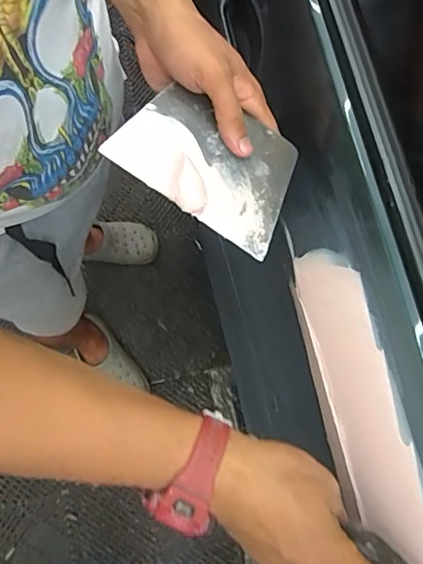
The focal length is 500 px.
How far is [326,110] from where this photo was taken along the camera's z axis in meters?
0.475

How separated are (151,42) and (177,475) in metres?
0.320

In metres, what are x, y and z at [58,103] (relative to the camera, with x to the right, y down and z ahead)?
(-0.116, -0.137, 0.368)

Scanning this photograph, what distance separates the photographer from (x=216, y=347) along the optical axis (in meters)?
1.426

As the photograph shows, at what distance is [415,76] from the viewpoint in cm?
45.4

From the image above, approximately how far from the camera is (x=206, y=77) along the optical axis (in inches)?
14.06

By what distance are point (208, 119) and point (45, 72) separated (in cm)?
12.6

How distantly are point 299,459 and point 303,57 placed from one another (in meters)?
0.381

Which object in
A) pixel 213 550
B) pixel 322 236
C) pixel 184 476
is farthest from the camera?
pixel 213 550

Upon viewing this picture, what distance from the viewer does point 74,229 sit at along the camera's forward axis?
0.683 m

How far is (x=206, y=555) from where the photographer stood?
135.4 centimetres

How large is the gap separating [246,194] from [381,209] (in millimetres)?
108

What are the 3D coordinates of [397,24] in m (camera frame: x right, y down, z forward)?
(0.216, -0.301, 0.547)

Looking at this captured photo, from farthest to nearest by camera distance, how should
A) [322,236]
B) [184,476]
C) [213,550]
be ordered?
[213,550] > [322,236] > [184,476]

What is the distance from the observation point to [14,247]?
0.598 m

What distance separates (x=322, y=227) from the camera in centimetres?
43.0

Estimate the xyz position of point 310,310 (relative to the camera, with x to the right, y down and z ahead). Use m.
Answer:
(0.087, 0.021, 0.446)

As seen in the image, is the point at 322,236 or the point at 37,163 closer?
the point at 37,163

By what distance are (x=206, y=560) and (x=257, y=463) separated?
112.6 cm

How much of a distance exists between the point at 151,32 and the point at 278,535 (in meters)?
0.377

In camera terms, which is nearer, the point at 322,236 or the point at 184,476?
the point at 184,476

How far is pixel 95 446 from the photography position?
13.13 inches
